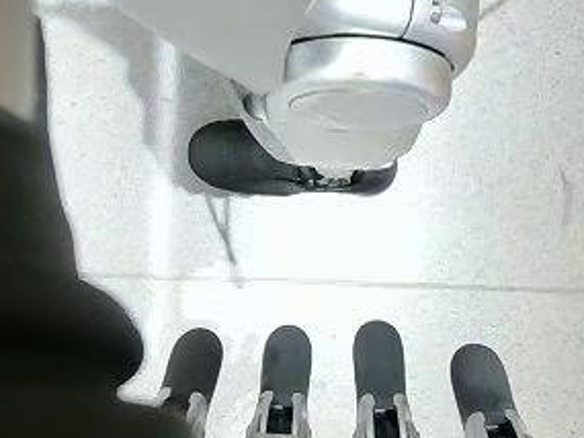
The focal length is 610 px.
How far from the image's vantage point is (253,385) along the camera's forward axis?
0.49 meters

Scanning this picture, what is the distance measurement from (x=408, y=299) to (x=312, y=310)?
77 mm

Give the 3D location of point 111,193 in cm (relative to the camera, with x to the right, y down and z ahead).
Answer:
(-14.3, -2.0, 48.7)

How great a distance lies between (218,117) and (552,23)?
0.860 ft

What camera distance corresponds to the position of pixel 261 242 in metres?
0.48

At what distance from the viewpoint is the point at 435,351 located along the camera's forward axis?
47.9 centimetres

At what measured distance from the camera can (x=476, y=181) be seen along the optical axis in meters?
0.47

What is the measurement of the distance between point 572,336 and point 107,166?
39.1 cm

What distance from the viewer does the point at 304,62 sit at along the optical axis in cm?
21.4

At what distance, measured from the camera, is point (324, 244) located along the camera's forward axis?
0.48m

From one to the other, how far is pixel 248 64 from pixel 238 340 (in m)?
0.32

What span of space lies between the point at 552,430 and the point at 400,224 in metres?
0.21

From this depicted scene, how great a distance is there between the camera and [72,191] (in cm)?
48.9

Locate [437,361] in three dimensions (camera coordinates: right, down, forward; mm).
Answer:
(116, 114, 480)

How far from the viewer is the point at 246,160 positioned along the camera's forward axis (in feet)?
1.45

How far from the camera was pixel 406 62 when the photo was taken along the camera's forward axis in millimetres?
211

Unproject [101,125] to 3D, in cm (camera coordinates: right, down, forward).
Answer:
(-14.9, -7.2, 48.5)

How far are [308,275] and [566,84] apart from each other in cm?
24.4

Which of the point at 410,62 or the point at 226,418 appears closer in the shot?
the point at 410,62
